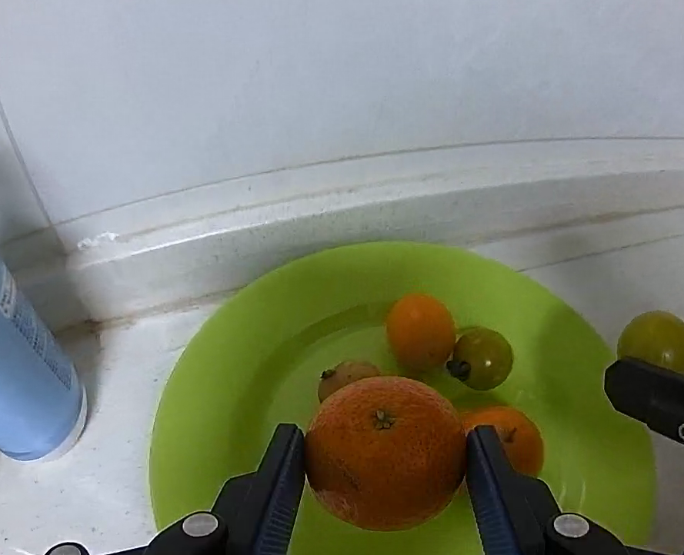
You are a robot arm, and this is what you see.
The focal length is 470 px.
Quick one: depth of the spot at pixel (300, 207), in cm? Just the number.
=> 23.8
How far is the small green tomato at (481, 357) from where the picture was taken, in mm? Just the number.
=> 200
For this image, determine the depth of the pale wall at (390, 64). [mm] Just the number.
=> 202
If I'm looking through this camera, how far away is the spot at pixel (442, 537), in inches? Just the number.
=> 6.6
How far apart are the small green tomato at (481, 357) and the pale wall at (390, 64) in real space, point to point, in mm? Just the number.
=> 140
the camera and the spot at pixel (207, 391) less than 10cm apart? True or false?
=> False
